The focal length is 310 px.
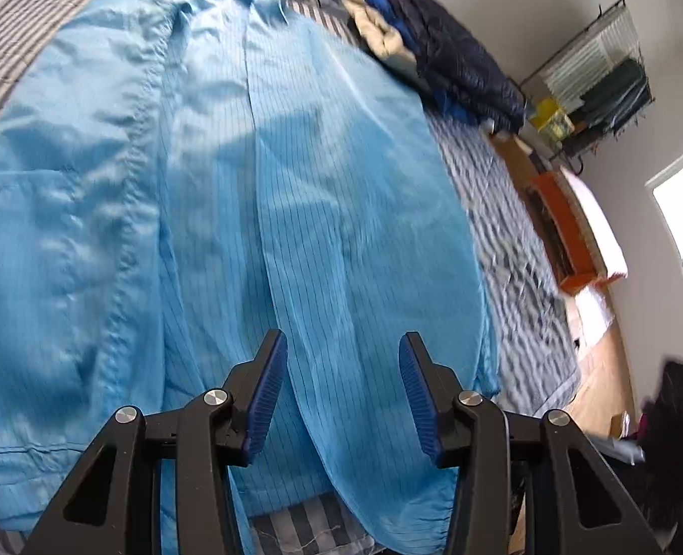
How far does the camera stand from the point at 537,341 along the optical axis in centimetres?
34.3

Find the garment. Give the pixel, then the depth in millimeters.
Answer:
(221, 204), 184 millimeters

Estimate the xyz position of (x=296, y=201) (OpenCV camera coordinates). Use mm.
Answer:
(-32, -55, 220)

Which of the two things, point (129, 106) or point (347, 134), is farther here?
point (347, 134)

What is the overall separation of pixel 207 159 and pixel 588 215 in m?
1.921

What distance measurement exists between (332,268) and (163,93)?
0.648 ft

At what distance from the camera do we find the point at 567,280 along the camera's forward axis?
1400 millimetres

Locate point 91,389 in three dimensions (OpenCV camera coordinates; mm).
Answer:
(-124, 58, 110)

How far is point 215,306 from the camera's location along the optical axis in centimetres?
16.2

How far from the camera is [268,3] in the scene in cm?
32.3

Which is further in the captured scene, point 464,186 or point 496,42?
point 496,42

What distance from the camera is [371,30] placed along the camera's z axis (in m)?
0.390

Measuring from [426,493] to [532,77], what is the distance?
2335 mm

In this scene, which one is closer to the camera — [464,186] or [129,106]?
[129,106]

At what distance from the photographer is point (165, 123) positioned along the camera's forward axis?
0.583ft

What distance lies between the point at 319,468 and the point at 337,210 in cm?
18.4

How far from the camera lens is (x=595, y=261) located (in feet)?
4.138

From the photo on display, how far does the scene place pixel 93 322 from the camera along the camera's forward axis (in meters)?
0.122
